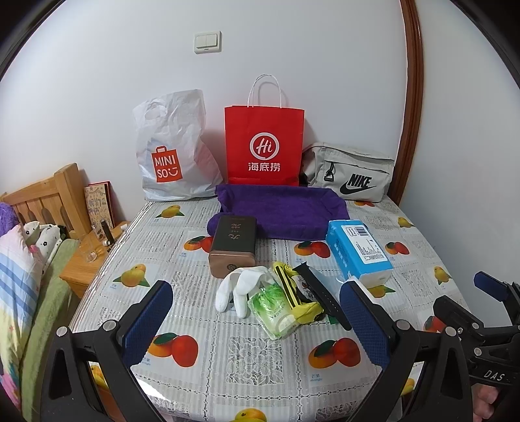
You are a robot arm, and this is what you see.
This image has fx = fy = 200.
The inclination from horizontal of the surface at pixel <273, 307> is 14 degrees.
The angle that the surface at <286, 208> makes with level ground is 0 degrees.
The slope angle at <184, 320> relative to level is 0 degrees.
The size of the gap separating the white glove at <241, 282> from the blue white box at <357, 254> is 14.7 cm.
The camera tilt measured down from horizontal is 32 degrees.
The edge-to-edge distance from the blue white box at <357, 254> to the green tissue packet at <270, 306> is 13.3 cm.
